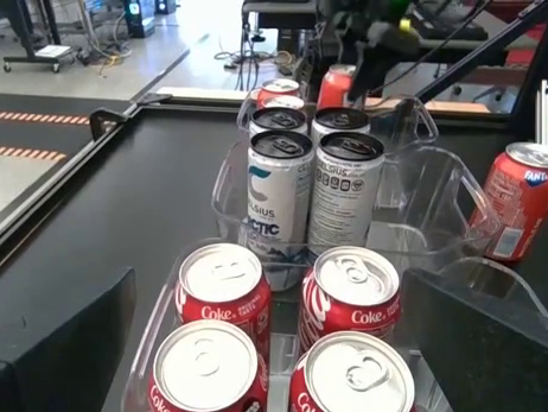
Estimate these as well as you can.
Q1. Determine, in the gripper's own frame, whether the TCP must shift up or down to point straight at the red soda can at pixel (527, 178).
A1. Down

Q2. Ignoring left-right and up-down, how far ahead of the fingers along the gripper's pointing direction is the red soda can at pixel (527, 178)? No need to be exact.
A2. Approximately 267 mm

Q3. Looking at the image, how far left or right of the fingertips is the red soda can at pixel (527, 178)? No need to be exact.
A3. Right 268 mm

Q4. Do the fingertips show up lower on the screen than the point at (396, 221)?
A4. Yes

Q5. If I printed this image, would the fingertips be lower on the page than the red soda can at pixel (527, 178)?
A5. Yes

